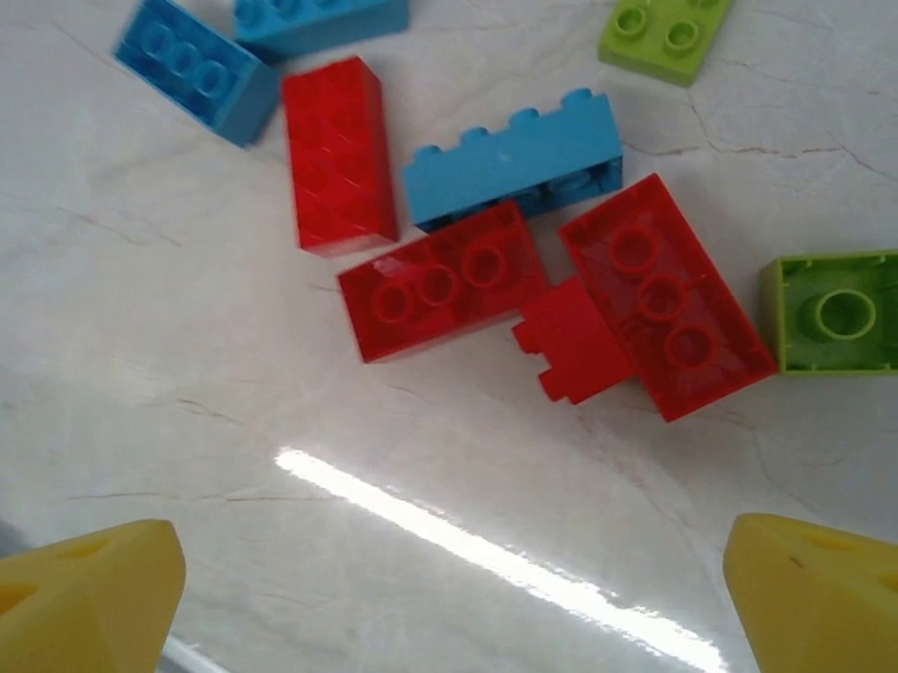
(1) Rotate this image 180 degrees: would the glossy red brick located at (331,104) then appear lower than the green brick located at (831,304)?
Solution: yes
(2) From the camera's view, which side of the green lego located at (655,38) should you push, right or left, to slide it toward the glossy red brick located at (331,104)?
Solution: right
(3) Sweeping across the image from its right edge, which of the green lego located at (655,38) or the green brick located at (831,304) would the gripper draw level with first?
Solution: the green brick
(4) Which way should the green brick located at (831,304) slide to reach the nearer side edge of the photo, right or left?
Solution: right
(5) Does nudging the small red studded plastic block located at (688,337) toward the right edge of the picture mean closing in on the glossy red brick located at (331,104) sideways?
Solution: no
